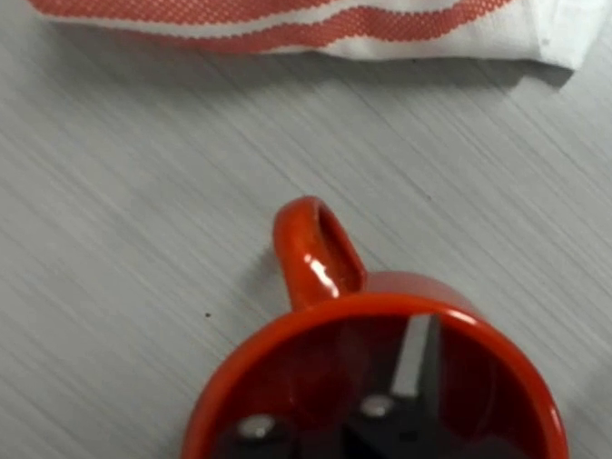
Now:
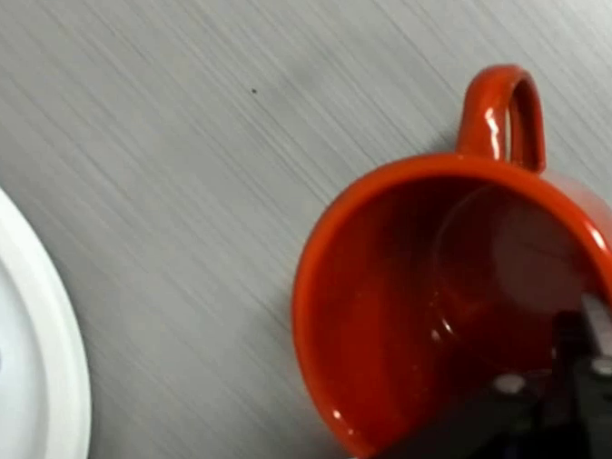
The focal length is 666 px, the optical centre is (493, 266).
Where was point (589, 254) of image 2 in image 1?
moved
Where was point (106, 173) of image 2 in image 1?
[49, 414]
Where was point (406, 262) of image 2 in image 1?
out of view
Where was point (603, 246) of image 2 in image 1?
moved
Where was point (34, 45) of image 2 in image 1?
out of view
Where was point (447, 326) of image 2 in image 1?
out of view
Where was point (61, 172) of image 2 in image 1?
out of view
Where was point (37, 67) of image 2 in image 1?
out of view
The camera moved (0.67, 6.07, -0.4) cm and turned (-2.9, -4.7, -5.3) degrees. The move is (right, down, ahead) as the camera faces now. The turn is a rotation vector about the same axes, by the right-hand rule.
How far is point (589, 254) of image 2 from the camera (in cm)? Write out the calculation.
Match in image 1: it moved, so can't triangulate
Depth ≈ 15.4 cm
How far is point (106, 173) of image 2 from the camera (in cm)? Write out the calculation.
Match in image 1: (49, 414)
Lens distortion: small
Corrected for the turn = (49, 414) rotated by (2.9, 4.7, 5.3) degrees = (118, 336)
Shift in y = 336 - 173 = 163 px
Pixels from centre = 336 - 266 = 70 px
Depth = (focal length * move down - pixels from centre * move ahead) / shift = (666 * 6.07 - 70 * (-0.4)) / 163 = (4042.62 - (-28)) / 163 = 4070.62 / 163 = 25.0 cm
